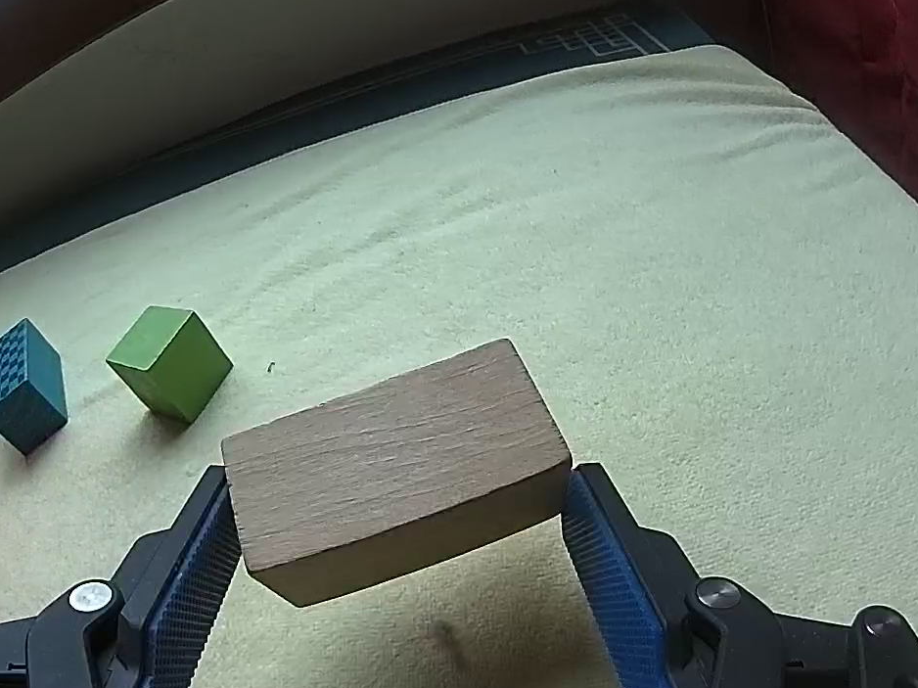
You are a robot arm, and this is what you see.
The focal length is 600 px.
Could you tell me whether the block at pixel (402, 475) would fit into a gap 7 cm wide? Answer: yes
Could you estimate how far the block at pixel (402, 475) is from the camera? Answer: 9.9 cm
